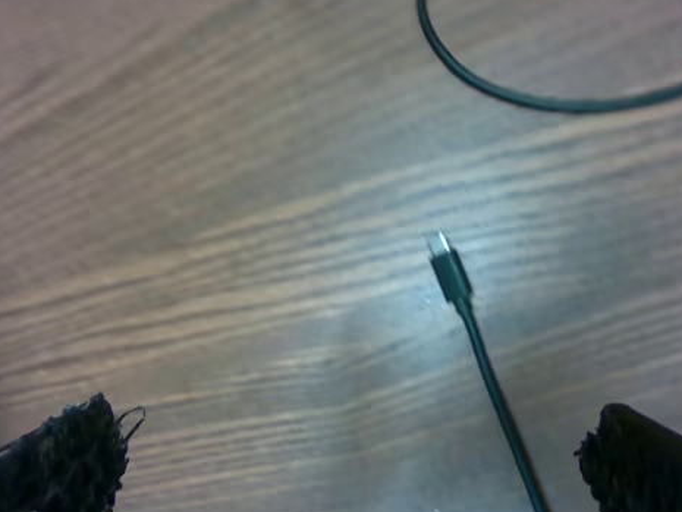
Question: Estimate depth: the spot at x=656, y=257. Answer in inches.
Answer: 6.9 in

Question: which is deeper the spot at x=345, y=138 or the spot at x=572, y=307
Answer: The spot at x=345, y=138

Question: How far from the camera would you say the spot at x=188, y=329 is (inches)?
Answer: 8.9 in

